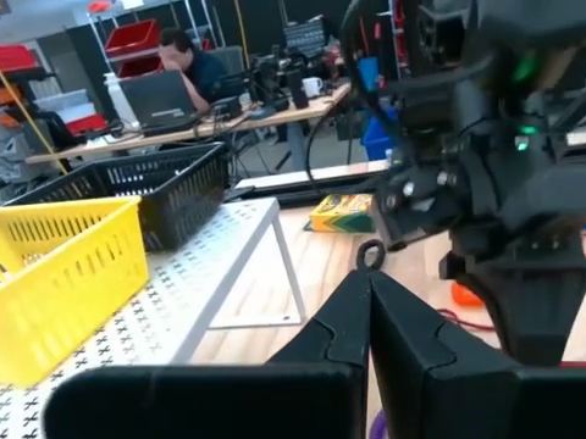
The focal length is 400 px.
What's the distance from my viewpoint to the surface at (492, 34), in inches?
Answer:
Roughly 6.9 in from the viewpoint.
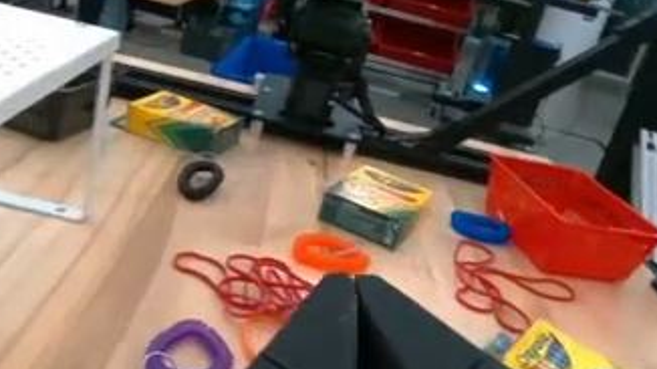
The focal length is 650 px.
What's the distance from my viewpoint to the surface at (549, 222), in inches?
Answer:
Roughly 22.7 in from the viewpoint.
